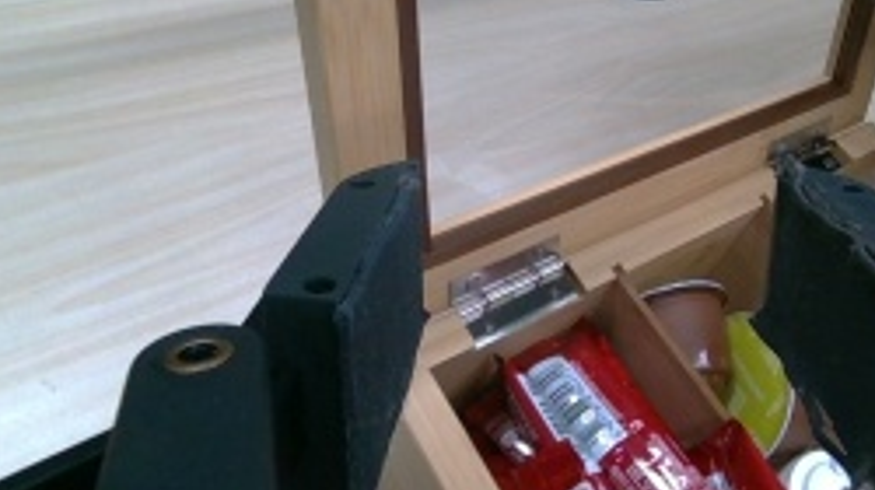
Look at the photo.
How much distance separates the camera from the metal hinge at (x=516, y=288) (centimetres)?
22.0 cm or so.
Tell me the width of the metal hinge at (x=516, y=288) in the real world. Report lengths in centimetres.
1.8 cm, roughly.
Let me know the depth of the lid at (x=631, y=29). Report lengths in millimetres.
I'd say 219 mm.
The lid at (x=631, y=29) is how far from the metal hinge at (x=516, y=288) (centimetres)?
That's roughly 8.2 cm.
